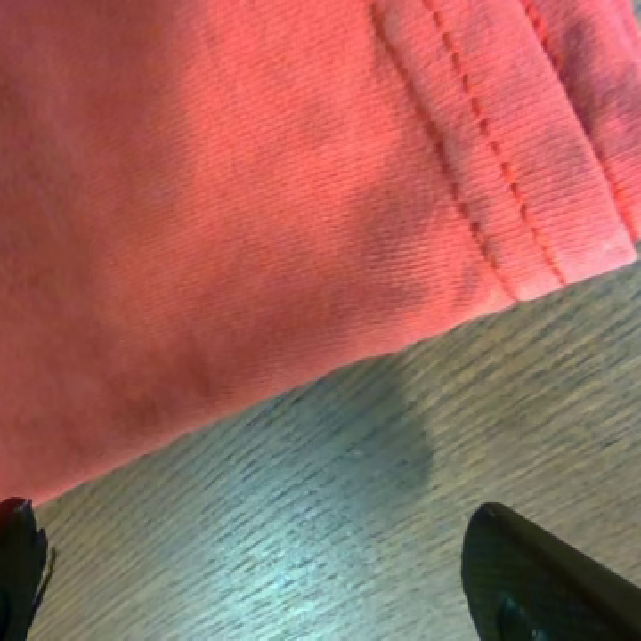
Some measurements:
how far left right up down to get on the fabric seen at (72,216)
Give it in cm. Adjust 3.2 centimetres to the left and 4.5 centimetres up.
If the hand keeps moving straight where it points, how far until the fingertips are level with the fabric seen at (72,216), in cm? 2.9 centimetres forward.
